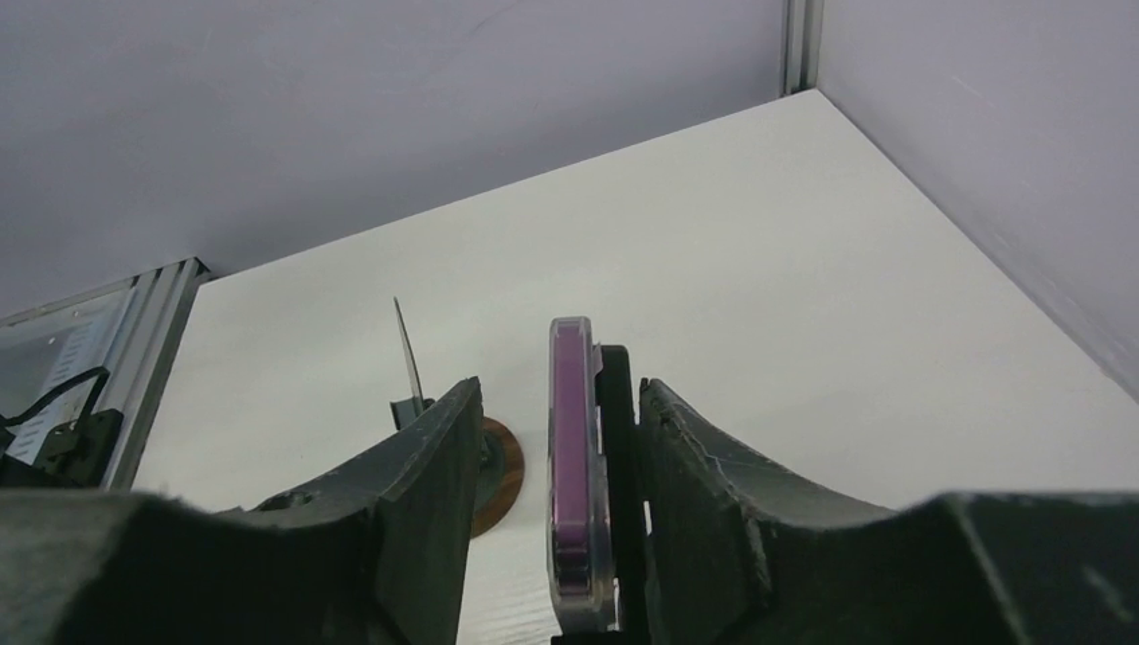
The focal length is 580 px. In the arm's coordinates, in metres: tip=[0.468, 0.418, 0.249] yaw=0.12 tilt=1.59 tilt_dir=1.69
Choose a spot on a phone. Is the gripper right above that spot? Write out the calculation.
Phone: at (583, 594)
Where the gripper would land: (560, 389)
Error right in the picture ≈ 0.007 m
Error up in the picture ≈ -0.053 m
Picture right, in the arm's axes = (cos(yaw), sin(yaw)) = (cos(0.12), sin(0.12)) = (0.993, 0.120)
Picture up, in the arm's axes = (-sin(yaw), cos(yaw)) = (-0.120, 0.993)
Move = error right × picture right + error up × picture up = 0.007 × (0.993, 0.120) + (-0.053) × (-0.120, 0.993) = (0.013, -0.052) m
New position = tip + move = (0.468, 0.418) + (0.013, -0.052) = (0.481, 0.366) m
Length of the move = √(0.013² + (-0.052)²) = 0.054 m
Lined up (within 0.02 m)? 0.054 ≥ 0.02, so no
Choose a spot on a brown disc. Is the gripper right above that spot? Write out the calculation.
Brown disc: at (492, 511)
Where the gripper would land: (560, 389)
Error right in the picture ≈ -0.093 m
Error up in the picture ≈ 0.069 m, after correcting for the viewing angle (in raw pixels, the point is below the landing spot)
Picture right, in the arm's axes = (cos(yaw), sin(yaw)) = (cos(0.12), sin(0.12)) = (0.993, 0.120)
Picture up, in the arm's axes = (-sin(yaw), cos(yaw)) = (-0.120, 0.993)
Move = error right × picture right + error up × picture up = -0.093 × (0.993, 0.120) + 0.069 × (-0.120, 0.993) = (-0.101, 0.057) m
New position = tip + move = (0.468, 0.418) + (-0.101, 0.057) = (0.367, 0.475) m
Length of the move = √((-0.101)² + 0.057²) = 0.116 m
Lined up (within 0.02 m)? 0.116 ≥ 0.02, so no
